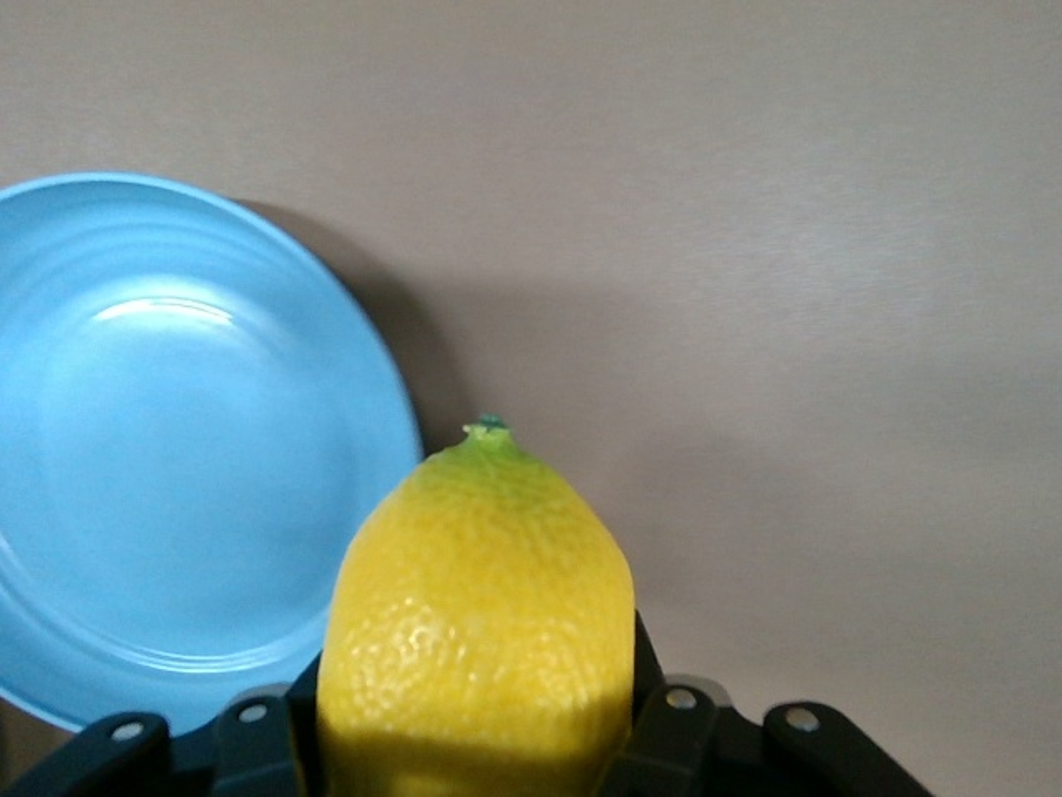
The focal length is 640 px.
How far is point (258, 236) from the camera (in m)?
0.201
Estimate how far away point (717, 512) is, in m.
0.226
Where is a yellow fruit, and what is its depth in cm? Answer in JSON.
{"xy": [477, 676], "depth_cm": 9.4}
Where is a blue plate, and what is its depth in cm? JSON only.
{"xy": [208, 424], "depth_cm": 22.5}
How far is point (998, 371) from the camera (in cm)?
21.0
